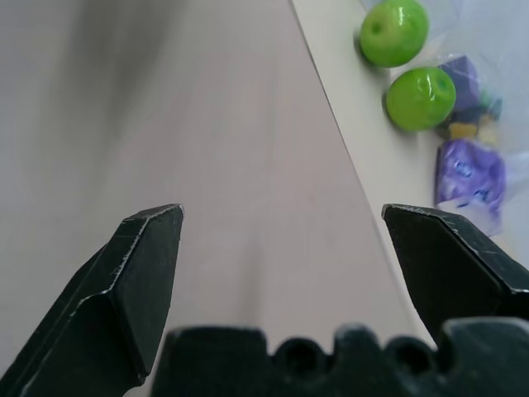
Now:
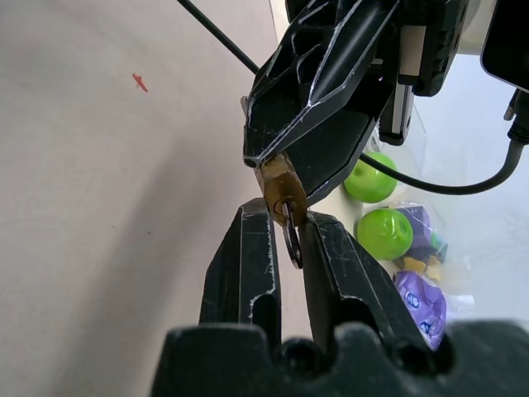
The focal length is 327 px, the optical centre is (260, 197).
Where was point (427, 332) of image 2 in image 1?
[484, 199]
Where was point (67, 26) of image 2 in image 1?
out of view
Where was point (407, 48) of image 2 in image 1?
out of view
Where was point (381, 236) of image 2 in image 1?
[416, 102]
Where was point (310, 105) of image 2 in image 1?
moved
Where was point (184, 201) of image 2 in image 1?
[152, 94]
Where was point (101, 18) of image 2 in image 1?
out of view
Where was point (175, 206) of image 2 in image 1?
[141, 102]
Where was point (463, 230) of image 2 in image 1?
[523, 77]
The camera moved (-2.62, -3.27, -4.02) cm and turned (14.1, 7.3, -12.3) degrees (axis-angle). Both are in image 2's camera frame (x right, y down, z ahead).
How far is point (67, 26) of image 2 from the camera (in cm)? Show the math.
Match in image 1: out of view, so can't triangulate
Estimated depth ≈ 21.3 cm
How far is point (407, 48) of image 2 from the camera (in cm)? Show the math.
Match in image 1: out of view, so can't triangulate
Estimated depth ≈ 12.1 cm
